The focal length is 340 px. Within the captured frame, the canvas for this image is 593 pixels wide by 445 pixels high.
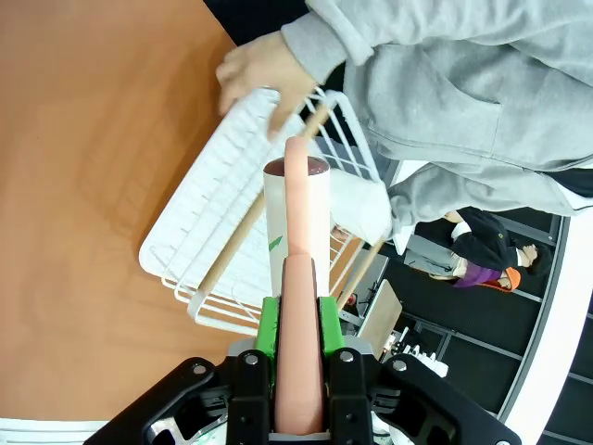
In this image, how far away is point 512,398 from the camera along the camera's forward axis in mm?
3452

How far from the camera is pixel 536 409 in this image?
319.5 cm

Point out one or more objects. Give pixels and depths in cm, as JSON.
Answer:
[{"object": "lint roller", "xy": [297, 209], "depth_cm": 15.3}]

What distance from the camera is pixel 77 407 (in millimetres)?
356

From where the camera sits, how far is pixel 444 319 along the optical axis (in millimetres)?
4396

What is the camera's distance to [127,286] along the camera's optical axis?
1.311 feet

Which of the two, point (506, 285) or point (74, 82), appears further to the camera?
point (506, 285)

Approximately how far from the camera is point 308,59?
13.06 inches

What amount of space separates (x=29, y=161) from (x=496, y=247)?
2114 millimetres

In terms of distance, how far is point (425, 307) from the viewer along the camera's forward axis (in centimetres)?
458.4

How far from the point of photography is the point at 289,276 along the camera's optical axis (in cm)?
14.1

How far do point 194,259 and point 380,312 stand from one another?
6.047 feet

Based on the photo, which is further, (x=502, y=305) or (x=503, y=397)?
(x=502, y=305)

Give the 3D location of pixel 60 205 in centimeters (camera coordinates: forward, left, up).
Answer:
(29.4, 24.9, 2.3)

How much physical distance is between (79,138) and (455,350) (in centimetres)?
492.9

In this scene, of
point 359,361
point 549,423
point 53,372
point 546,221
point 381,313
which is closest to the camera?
point 359,361

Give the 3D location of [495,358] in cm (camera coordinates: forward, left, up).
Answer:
(382.5, -274.4, -180.2)

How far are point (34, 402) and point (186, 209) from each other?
345 mm
